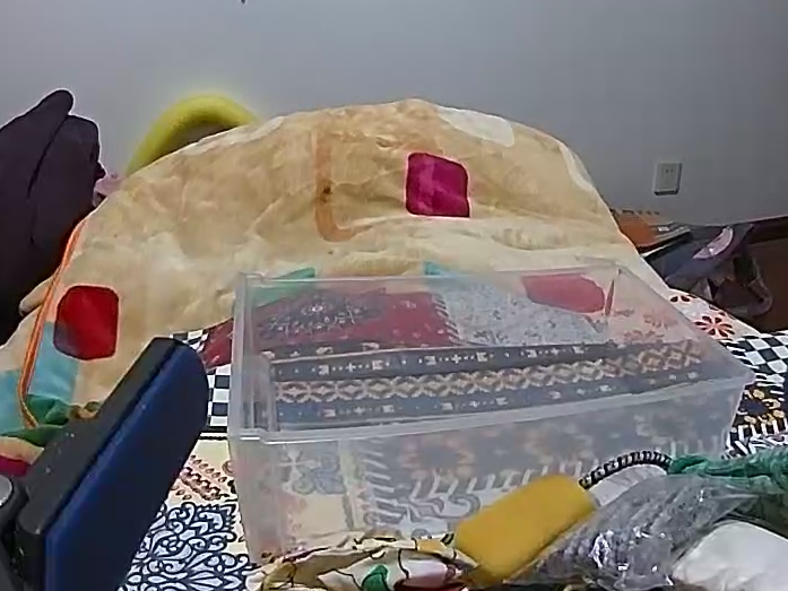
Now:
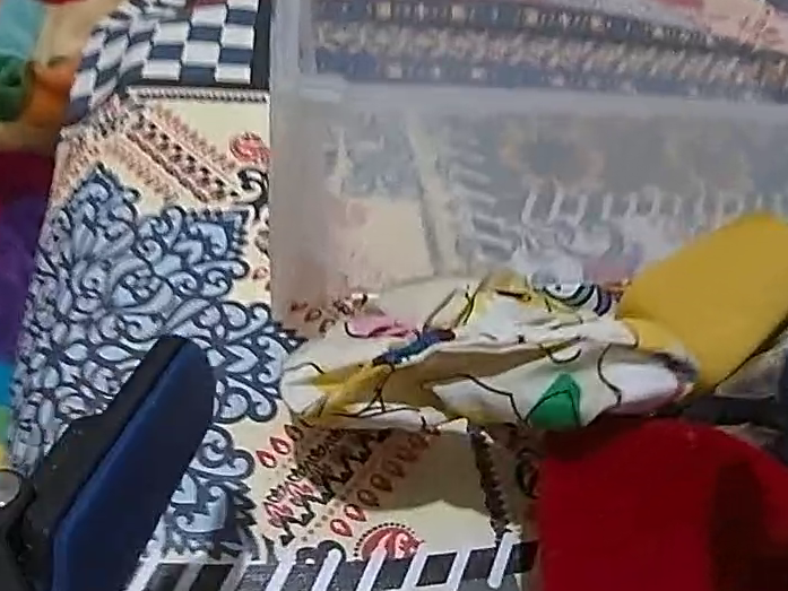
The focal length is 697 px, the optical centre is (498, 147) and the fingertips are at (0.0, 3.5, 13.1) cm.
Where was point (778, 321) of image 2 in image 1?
[548, 538]
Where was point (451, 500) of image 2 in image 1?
out of view
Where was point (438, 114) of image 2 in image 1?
[357, 440]
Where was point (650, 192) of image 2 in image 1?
[506, 472]
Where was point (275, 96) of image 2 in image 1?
[234, 441]
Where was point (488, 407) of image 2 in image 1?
[344, 584]
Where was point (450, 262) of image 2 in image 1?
[358, 527]
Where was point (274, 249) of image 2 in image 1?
[246, 524]
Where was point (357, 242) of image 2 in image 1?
[302, 519]
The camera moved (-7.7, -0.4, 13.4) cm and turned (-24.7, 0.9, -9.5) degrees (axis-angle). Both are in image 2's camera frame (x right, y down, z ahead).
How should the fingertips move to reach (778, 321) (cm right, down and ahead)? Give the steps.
In image 1: (548, 538)
Lens distortion: too large to triangulate
Depth ≈ 17.5 cm
Right of the camera ≈ 7.6 cm
Down from the camera ≈ 4.8 cm
From the fingertips = (right, down, depth) - fingertips = (7.6, 4.8, 17.5) - (0.0, 3.5, 13.1) = (7.6, 1.3, 4.4) cm
Is that point where the fingertips would close? no
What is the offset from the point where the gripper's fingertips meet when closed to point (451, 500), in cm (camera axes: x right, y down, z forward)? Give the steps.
In image 1: out of view, so can't triangulate
Depth ≈ 15.2 cm
Right of the camera ≈ -1.1 cm
Down from the camera ≈ 8.5 cm
From the fingertips = (right, down, depth) - fingertips = (-1.1, 8.5, 15.2) - (0.0, 3.5, 13.1) = (-1.1, 5.0, 2.1) cm
Is that point where the fingertips would close? no
